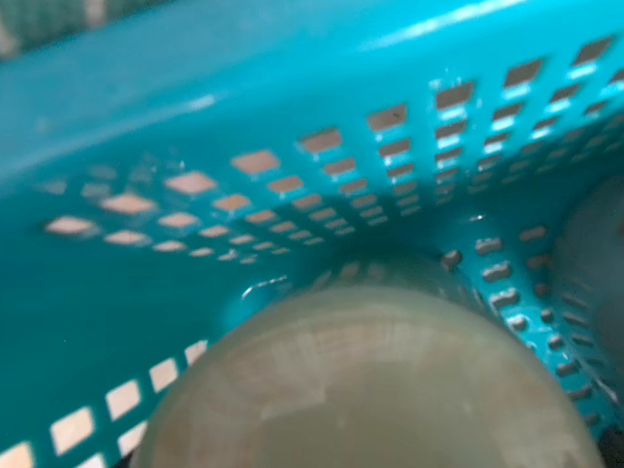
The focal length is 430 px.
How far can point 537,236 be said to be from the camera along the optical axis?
13.4cm

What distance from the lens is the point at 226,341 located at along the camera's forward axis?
0.070 m

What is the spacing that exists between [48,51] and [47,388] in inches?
2.94

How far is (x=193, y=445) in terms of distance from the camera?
0.067 metres

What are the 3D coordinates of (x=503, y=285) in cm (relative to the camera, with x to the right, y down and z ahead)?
(6.4, 1.6, 13.8)

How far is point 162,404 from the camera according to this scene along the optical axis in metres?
0.073

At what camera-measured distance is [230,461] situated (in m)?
0.065

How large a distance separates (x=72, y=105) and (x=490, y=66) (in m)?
0.050

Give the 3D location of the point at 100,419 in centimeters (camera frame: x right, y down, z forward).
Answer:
(-4.7, 3.9, 11.1)

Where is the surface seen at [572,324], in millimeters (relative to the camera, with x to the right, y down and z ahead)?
(76, 25, 117)

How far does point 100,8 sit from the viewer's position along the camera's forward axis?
51 millimetres

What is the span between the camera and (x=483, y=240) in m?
0.138

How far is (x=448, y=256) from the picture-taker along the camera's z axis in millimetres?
141

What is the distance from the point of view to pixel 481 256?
13.9cm

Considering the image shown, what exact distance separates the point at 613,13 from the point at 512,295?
0.106 metres
